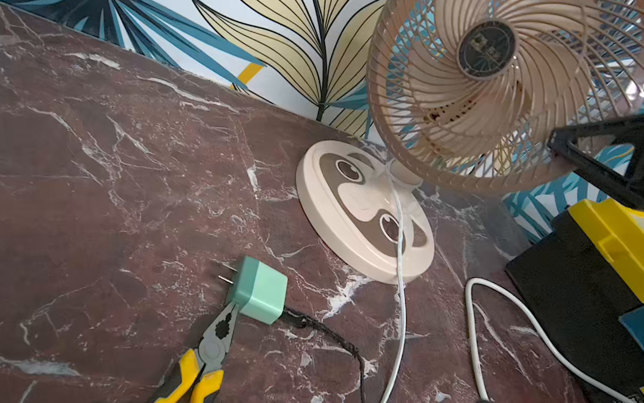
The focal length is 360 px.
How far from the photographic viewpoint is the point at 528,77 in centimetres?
37.3

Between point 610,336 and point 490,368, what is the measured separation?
0.20 m

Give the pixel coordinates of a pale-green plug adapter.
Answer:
(259,288)

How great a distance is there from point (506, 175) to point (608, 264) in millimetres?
271

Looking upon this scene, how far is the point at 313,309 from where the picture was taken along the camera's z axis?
36.0 cm

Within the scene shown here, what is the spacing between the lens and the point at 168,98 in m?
0.43

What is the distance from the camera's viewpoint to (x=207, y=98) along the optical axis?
471mm

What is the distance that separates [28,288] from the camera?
0.748 feet

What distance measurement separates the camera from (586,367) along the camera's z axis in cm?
54.5

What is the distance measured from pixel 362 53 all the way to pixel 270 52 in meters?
0.15

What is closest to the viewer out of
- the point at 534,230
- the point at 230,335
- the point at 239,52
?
the point at 230,335

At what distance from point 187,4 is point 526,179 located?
435mm

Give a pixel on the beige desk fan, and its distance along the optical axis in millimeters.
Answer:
[517, 45], 373 millimeters

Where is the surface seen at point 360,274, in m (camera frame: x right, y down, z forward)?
(0.044, 0.080, 0.431)

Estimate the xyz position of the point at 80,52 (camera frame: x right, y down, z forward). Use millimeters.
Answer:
(-274, -158, 389)

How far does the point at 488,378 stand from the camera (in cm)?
44.9

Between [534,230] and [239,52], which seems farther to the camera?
[534,230]

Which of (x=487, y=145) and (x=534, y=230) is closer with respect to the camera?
(x=487, y=145)

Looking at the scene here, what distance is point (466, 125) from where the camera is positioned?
1.301 feet
